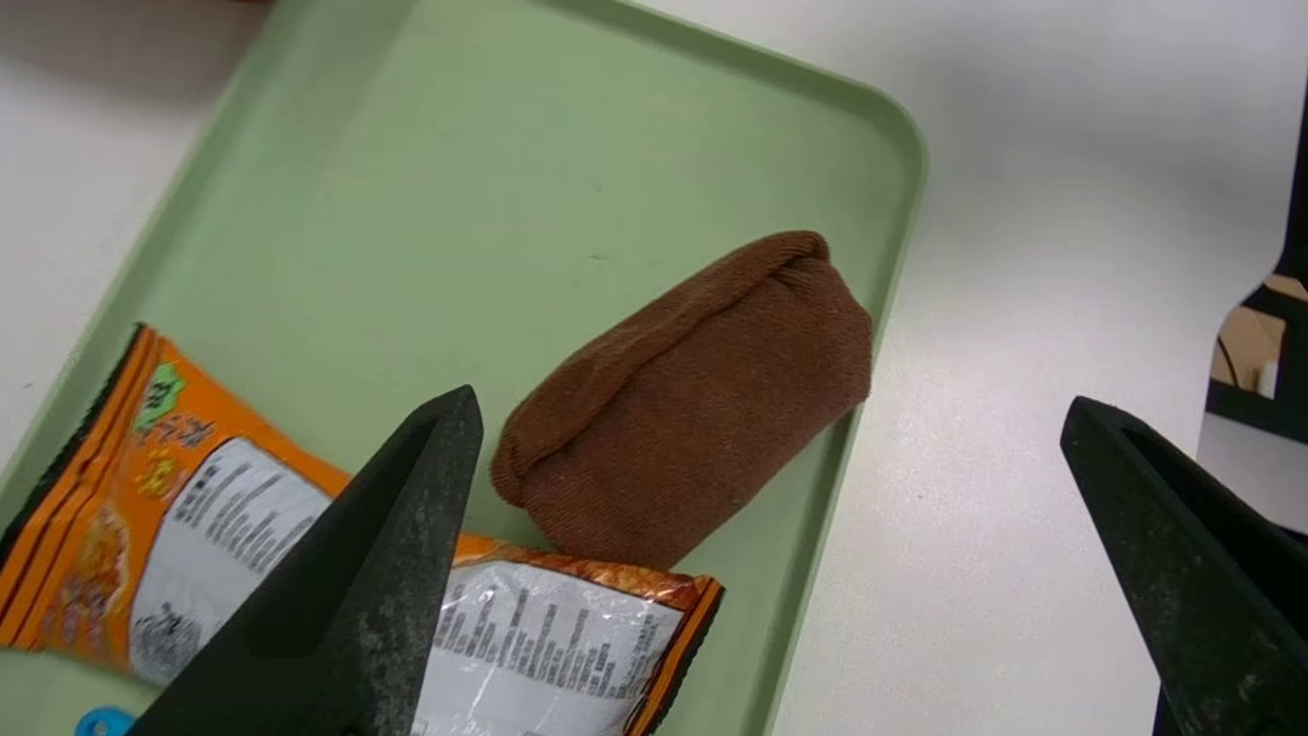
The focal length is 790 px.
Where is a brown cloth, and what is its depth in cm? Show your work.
Position in the image: (666, 421)
Edges: (541, 529), (839, 276)
Size in pixels = sqrt((839 - 541)^2 + (529 - 276)^2) = 391 px
Actual size ≈ 11.8 cm
Depth = focal length * actual size / size in pixels = 790 * 11.8 / 391 = 23.8 cm
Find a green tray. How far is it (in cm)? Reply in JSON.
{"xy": [482, 162], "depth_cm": 31.3}
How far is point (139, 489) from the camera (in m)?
0.230
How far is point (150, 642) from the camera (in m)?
0.225
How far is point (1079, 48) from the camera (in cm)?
35.8
